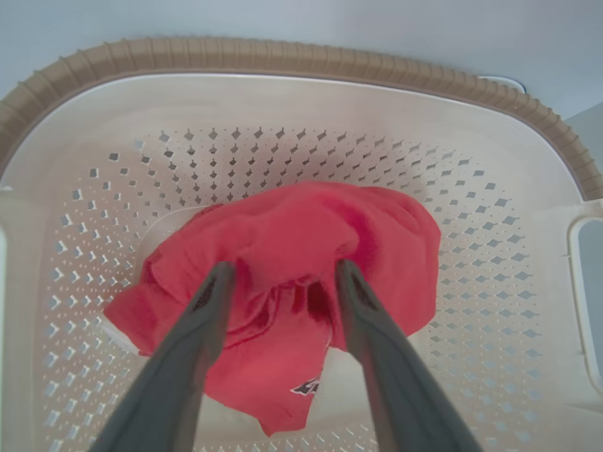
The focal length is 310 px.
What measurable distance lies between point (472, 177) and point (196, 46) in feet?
0.582

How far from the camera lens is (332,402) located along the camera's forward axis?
0.811ft

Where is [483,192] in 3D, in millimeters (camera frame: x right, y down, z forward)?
(118, -21, 203)

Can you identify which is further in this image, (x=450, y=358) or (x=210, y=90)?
(x=450, y=358)

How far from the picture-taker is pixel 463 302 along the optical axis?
22.3cm

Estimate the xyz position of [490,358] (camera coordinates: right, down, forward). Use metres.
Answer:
(0.125, 0.088, 0.201)

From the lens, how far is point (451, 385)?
0.718 ft

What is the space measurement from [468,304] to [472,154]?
4.09 inches

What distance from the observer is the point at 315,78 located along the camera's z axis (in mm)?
154

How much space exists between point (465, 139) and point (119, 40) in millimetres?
189

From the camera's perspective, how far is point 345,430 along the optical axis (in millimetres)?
225

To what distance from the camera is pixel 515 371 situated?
0.611 feet

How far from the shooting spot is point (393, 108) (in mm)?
175

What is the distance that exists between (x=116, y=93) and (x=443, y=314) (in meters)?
0.254

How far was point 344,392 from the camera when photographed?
25.1 cm

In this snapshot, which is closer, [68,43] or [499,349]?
[68,43]

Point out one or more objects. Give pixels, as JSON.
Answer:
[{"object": "basket", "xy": [259, 55]}, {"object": "clothes", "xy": [291, 226]}]
